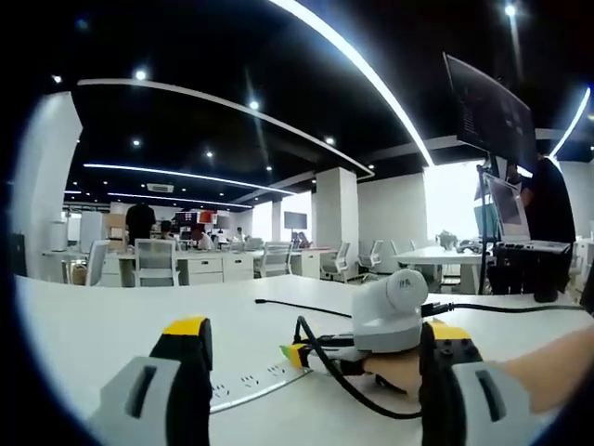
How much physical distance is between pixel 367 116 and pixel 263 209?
450.6 cm

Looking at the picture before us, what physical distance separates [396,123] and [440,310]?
3.760 m

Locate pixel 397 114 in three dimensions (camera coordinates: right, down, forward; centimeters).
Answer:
(114.2, -151.2, 213.1)

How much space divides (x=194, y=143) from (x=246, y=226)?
3.368 metres

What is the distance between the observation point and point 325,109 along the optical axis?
273.2 cm

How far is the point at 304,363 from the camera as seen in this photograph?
19.9 cm

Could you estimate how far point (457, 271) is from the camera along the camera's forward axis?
3.434m

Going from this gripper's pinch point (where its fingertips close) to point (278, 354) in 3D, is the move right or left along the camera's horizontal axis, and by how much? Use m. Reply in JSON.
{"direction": "left", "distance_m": 0.051}

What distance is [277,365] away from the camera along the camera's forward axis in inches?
8.94

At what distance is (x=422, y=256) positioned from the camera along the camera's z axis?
1752 millimetres

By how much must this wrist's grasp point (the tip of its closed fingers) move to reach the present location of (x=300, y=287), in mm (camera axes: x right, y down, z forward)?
(-45, 180, 607)

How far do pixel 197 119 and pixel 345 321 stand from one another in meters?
3.613

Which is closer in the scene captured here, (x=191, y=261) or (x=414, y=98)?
(x=191, y=261)

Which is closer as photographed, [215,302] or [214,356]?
[214,356]

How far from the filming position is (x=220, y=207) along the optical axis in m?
6.094

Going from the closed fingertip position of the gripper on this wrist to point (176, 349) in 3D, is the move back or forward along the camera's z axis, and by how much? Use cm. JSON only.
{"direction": "back", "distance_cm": 5.4}

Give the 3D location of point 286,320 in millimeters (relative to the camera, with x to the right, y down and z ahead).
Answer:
(-60, 213, 415)

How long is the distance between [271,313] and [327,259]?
3.159 m

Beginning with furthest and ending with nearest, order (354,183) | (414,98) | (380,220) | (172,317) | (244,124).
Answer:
1. (380,220)
2. (354,183)
3. (244,124)
4. (414,98)
5. (172,317)

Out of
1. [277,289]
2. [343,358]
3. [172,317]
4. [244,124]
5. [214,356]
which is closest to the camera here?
[343,358]

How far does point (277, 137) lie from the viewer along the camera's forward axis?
352.2 cm

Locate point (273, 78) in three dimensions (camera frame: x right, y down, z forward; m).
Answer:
(-0.515, -1.955, 1.986)

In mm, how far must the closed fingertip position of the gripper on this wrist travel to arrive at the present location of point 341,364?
101

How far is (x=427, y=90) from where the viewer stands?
76.03 inches

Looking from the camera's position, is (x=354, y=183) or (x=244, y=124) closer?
(x=244, y=124)

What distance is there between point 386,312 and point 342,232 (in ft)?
13.400

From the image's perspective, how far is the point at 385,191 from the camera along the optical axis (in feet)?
16.728
